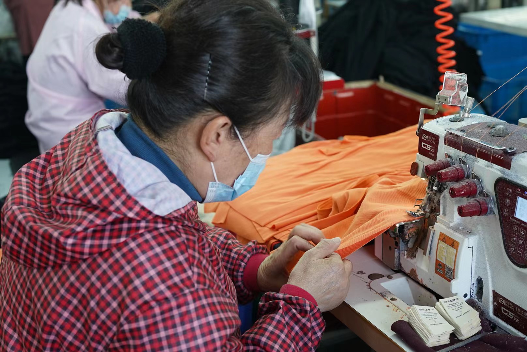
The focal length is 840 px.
(1) Between the blue surgical face mask seen at [240, 182] and the red plastic bin seen at [368, 110], what's the distance? In feet, please.
Solution: approx 3.8 feet
(2) Between the blue surgical face mask seen at [240, 182] and the red plastic bin seen at [368, 110], which is further from where the shot was taken?
Solution: The red plastic bin is the farther one.
(3) i need the depth for the orange knit garment seen at [330, 191]
In feet, please.
Solution: Roughly 5.6 feet from the viewpoint.
